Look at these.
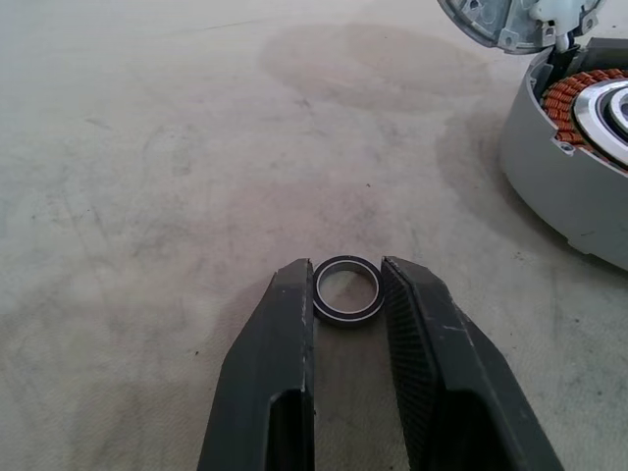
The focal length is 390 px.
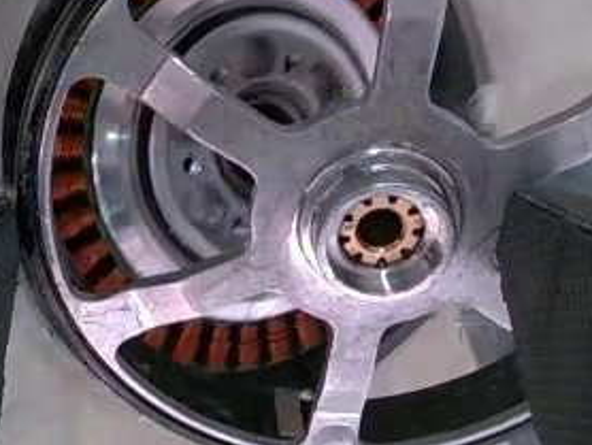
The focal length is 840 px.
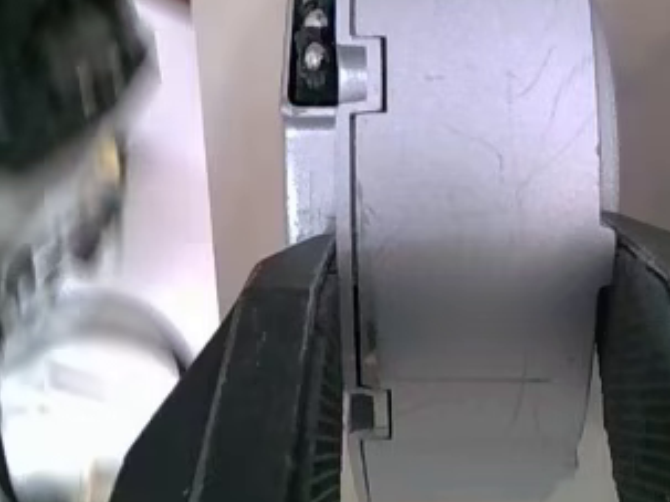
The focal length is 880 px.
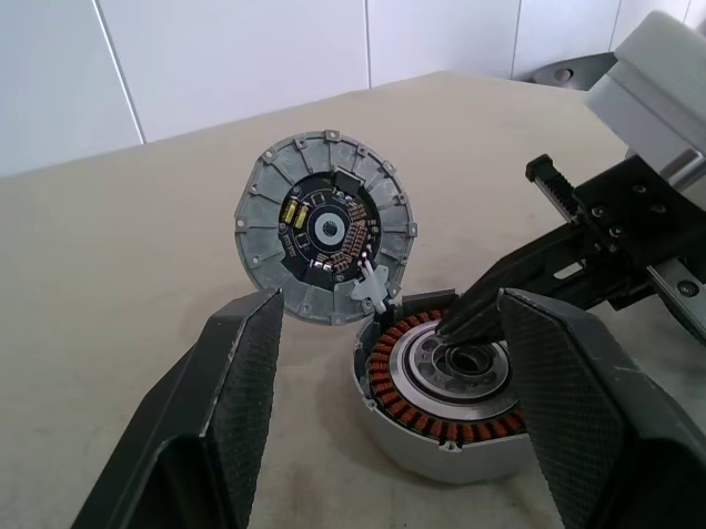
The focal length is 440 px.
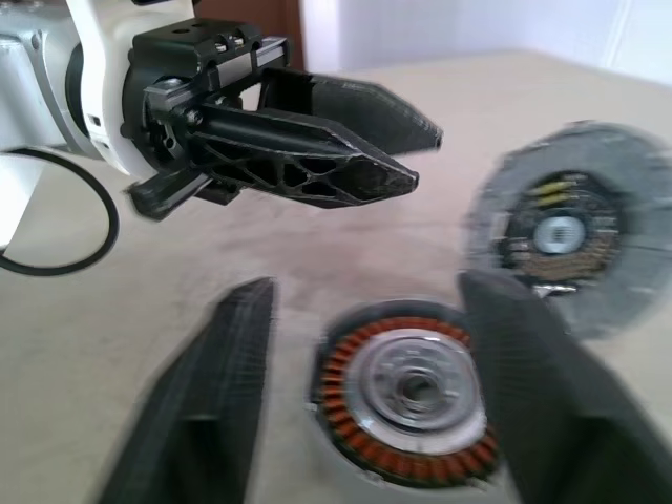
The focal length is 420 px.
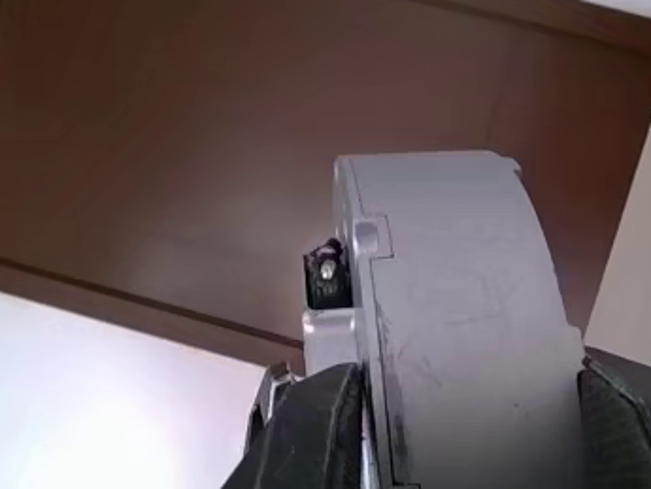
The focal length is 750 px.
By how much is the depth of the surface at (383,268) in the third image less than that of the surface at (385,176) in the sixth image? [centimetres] 2.3cm.
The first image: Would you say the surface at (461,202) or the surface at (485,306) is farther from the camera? The surface at (461,202).
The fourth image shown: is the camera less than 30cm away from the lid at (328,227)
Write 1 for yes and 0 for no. 1
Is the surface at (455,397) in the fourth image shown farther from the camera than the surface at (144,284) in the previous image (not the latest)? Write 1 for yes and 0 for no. 0
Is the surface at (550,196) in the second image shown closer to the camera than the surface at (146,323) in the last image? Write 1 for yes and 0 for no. 1
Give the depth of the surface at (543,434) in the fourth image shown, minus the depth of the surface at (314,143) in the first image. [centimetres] -5.6cm.
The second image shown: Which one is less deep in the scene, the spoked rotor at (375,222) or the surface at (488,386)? The spoked rotor at (375,222).
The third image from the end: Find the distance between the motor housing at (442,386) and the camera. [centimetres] Approximately 16.2cm.
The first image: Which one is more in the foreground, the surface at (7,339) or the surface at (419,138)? The surface at (7,339).
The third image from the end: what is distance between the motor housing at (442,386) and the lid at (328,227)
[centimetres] Approximately 7.8cm.
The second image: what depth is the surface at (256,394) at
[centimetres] Approximately 11.5cm.
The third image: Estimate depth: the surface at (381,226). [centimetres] Approximately 8.9cm.
